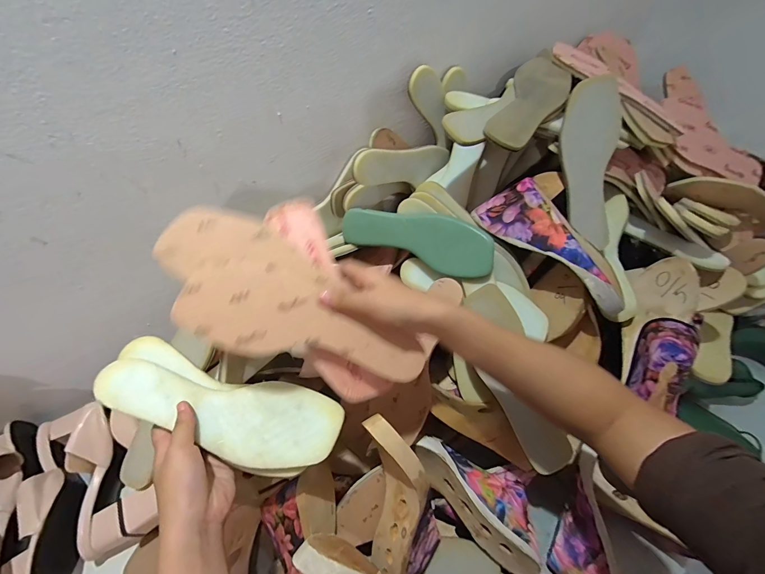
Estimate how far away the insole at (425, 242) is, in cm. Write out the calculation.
Endpoints: (344, 214), (494, 264)
Real size ~ 24.1 cm
Size in the image = sqrt((494 - 344)**2 + (264 - 214)**2) = 158 px
Focal length ~ 330 px
Depth = focal length * real size / size in the image = 330 * 24.1 / 158 = 50.3 cm
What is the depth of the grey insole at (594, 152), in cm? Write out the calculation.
Endpoints: (609, 75), (589, 242)
Real size ~ 24.9 cm
Size in the image = sqrt((609 - 589)**2 + (242 - 75)**2) = 168 px
Depth = focal length * real size / size in the image = 330 * 24.9 / 168 = 48.9 cm
